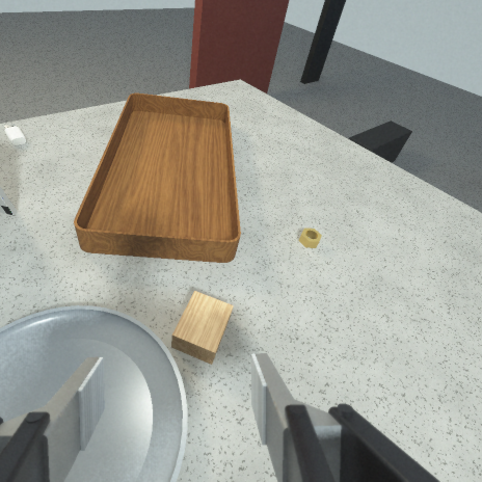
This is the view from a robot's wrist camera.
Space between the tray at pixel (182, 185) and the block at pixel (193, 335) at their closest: 47 mm
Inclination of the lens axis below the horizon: 45 degrees
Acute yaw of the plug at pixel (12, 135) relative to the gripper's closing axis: 55 degrees
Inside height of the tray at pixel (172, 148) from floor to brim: 26 mm
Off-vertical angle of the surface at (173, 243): 1 degree
